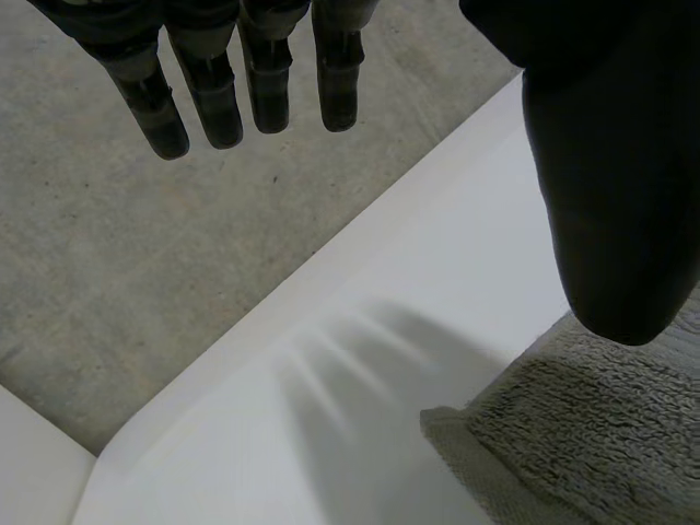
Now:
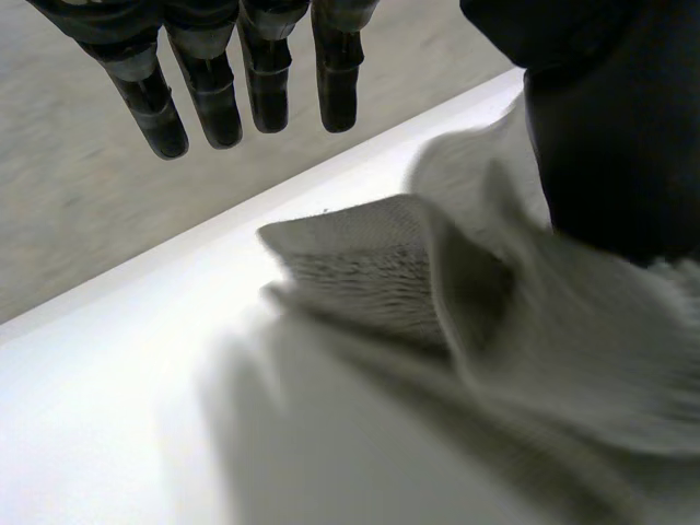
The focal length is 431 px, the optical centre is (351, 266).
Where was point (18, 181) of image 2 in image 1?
[225, 166]
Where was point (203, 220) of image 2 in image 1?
[403, 173]
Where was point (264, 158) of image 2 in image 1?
[449, 90]
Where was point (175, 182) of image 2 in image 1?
[368, 136]
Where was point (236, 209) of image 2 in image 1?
[440, 150]
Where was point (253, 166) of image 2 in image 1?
[440, 102]
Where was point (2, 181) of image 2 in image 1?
[212, 169]
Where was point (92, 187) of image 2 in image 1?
[292, 158]
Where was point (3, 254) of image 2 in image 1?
[225, 247]
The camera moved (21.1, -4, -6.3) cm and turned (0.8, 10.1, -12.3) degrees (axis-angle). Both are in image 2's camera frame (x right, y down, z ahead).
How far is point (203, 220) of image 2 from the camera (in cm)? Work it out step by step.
Same point in image 1: (403, 173)
Lens distortion: small
Corrected for the turn = (403, 173) rotated by (-0.8, -10.1, 12.3) degrees = (345, 185)
Parallax in x = 345 - 203 = 142 px
Pixels from centre = 345 - 351 = -6 px
Depth = (focal length * move right - pixels from centre * move ahead) / parallax = (431 * 21.1 - (-6) * (-6.3)) / 142 = (9094.1 - 37.8) / 142 = 9056.3 / 142 = 63.8 cm
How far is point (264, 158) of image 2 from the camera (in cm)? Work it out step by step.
Same point in image 1: (449, 90)
Lens distortion: small
Corrected for the turn = (449, 90) rotated by (-0.8, -10.1, 12.3) degrees = (405, 118)
Parallax in x = 405 - 264 = 141 px
Pixels from centre = 405 - 351 = 54 px
Depth = (focal length * move right - pixels from centre * move ahead) / parallax = (431 * 21.1 - 54 * (-6.3)) / 141 = (9094.1 - (-340.2)) / 141 = 9434.3 / 141 = 66.9 cm
